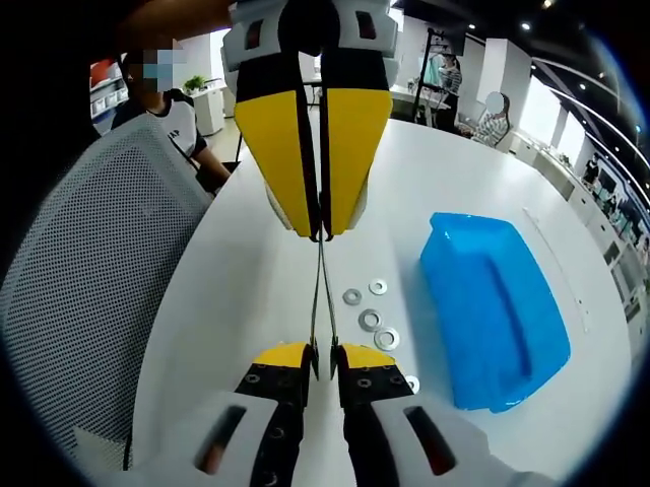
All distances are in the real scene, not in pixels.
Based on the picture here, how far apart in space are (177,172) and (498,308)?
395 mm

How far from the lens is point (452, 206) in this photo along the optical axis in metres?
0.275

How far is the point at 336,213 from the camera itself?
6.2 cm

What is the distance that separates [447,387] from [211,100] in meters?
3.556

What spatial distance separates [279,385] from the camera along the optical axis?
0.216 feet

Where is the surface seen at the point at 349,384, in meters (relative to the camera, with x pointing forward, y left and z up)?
(0.070, -0.009, -0.052)

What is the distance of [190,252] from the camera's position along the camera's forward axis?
19.5 centimetres

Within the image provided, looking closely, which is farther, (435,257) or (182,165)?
(182,165)

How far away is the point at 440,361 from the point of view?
13.5 cm

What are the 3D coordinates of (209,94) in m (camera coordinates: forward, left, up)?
(2.141, 1.667, 2.191)

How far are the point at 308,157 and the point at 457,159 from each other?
20.32 inches

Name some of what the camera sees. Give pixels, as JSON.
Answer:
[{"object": "small silver ring washers", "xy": [371, 320]}, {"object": "slim metal tweezers", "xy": [329, 297]}]

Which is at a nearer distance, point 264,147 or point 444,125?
point 264,147

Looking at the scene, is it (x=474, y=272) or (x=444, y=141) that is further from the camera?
(x=444, y=141)

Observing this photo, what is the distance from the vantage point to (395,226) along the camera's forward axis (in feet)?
0.774

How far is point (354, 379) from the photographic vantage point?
7.1cm

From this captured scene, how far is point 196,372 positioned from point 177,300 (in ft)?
0.232

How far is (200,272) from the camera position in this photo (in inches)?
7.09
